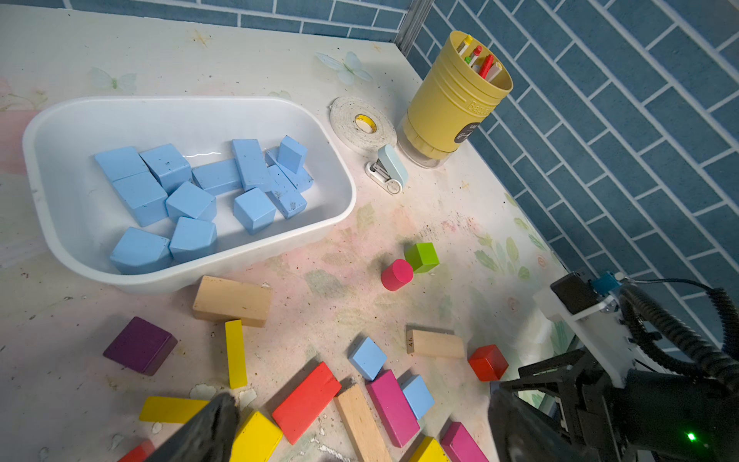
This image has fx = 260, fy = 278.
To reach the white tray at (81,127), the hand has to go left.
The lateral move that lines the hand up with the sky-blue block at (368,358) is 0.7 cm to the right.
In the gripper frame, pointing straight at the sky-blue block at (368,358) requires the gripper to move down.
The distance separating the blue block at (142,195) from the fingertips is 25.2 cm.
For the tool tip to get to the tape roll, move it 0.3 cm to the right, 5.9 cm up and 42.3 cm forward.
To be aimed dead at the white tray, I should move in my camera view up.
